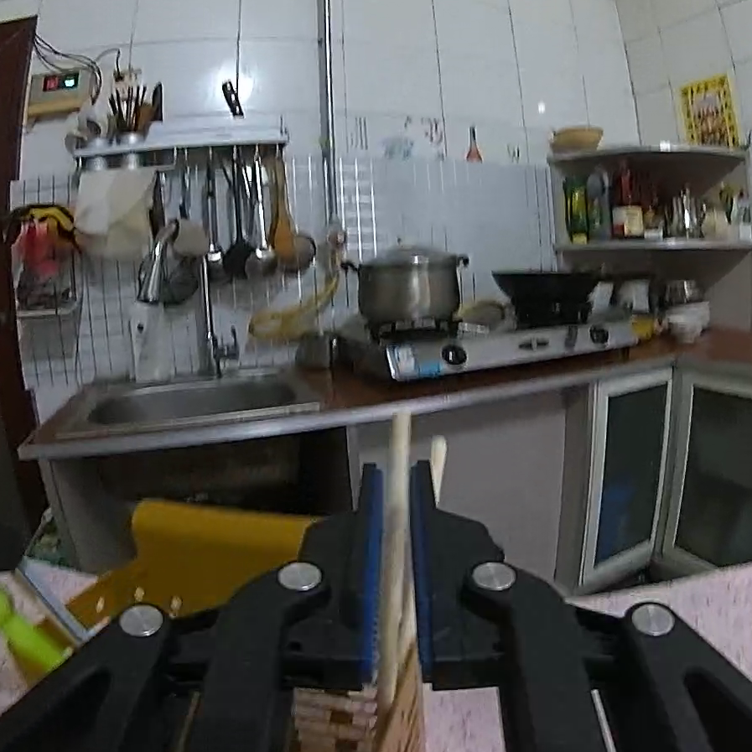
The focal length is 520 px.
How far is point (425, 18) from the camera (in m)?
1.493
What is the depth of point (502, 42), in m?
1.606
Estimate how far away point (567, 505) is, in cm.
123.5
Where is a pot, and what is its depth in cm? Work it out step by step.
Location: (412, 285)
Opposite edges: (358, 288), (459, 281)
Apparent size = √((459 − 358)² + (288 − 281)²) = 101 px
Actual size ≈ 23.4 cm
Depth = focal length × actual size / apparent size = 520 × 23.4 / 101 = 120.5 cm
